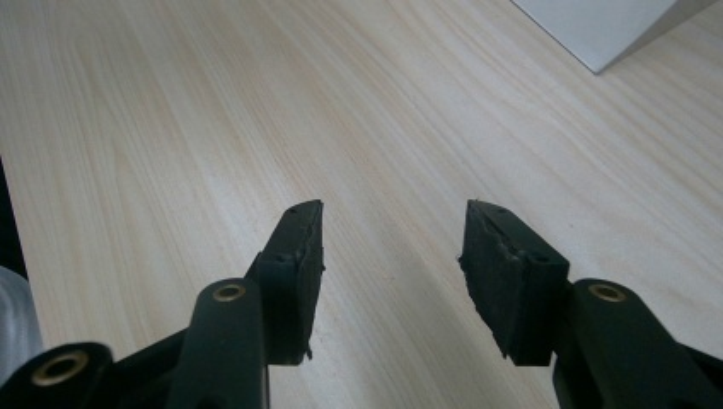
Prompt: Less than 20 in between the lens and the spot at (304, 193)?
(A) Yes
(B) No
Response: A

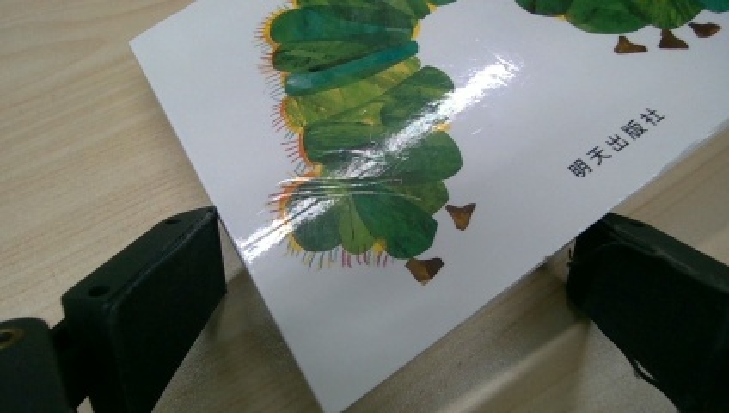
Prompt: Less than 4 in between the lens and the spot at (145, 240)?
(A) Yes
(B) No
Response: A

